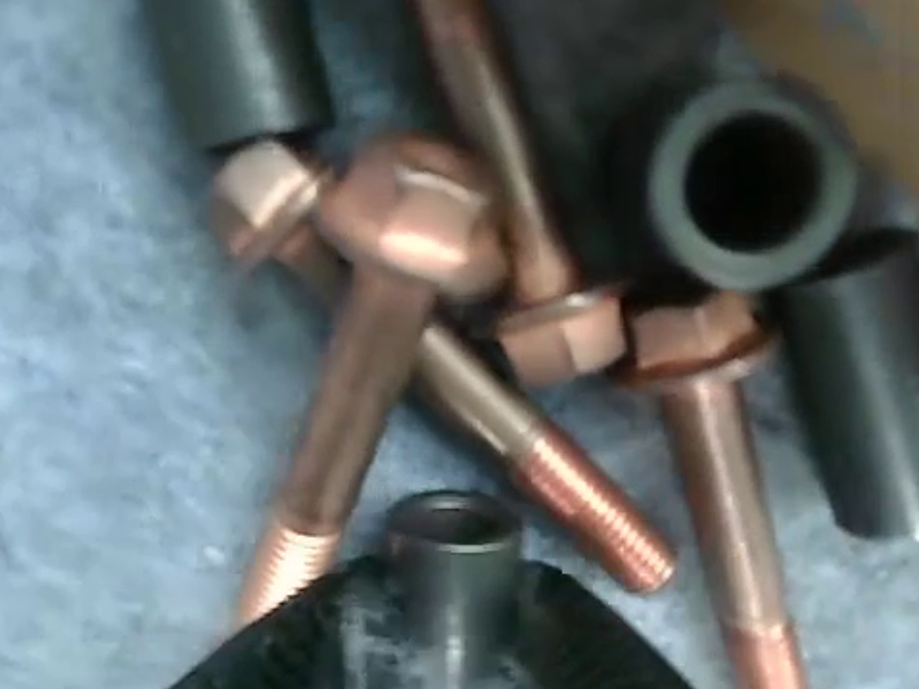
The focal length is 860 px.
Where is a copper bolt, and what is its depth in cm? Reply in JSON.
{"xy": [697, 352], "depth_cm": 9.8}
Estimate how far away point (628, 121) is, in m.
0.09
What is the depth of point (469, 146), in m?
0.10
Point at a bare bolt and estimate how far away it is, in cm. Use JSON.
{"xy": [561, 334], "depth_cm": 9.6}
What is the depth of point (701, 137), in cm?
7.5
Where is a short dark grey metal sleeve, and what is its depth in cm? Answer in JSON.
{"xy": [875, 386], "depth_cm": 9.8}
